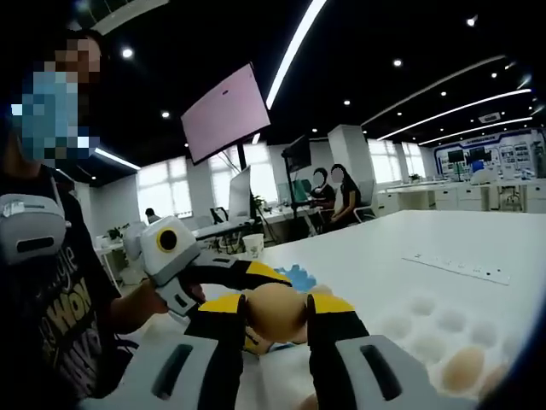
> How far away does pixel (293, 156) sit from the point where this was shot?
Its depth is about 1.94 metres.
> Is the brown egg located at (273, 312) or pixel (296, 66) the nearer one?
Going with the brown egg located at (273, 312).
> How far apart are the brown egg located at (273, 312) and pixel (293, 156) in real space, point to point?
That's roughly 1.98 metres.
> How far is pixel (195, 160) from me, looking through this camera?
Roughly 1.00 metres from the viewpoint.
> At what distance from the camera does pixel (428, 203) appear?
Approximately 2.37 metres.
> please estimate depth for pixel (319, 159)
Looks like 5.08 metres.
